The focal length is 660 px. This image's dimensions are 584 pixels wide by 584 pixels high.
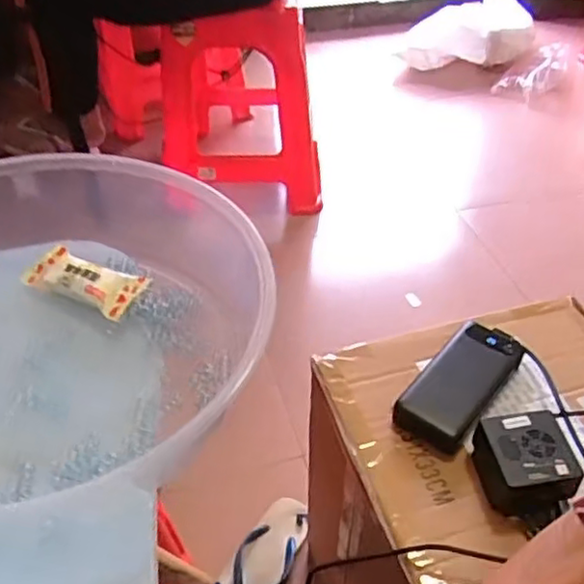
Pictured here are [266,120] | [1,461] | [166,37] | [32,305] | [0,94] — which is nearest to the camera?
[1,461]

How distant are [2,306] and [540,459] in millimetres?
434

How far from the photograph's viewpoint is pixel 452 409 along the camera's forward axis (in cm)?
63.4

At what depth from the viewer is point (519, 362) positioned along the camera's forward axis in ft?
2.269

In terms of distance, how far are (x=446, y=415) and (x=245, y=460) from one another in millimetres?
577

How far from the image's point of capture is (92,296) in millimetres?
392

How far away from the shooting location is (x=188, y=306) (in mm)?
395

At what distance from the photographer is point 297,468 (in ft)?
3.743

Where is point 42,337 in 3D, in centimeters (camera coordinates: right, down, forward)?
(-13.8, 2.6, 38.1)

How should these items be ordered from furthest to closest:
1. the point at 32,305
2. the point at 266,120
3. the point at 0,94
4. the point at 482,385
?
the point at 266,120 > the point at 0,94 > the point at 482,385 > the point at 32,305

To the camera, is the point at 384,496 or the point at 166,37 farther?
the point at 166,37

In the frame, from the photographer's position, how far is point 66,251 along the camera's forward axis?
42.7 cm

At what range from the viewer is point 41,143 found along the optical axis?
1641mm

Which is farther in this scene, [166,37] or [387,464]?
[166,37]

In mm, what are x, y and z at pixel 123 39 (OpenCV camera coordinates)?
(-429, -646, 1808)

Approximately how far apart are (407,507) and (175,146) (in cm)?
137.4

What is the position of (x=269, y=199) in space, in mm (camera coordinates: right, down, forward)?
(-57, -245, 1797)

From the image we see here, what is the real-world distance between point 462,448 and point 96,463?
39.0 centimetres

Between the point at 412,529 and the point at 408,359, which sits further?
the point at 408,359

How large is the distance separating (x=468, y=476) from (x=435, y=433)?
2.05 inches

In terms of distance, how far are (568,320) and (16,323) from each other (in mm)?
602

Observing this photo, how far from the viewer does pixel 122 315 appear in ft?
1.272

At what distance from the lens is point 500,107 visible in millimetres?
2538
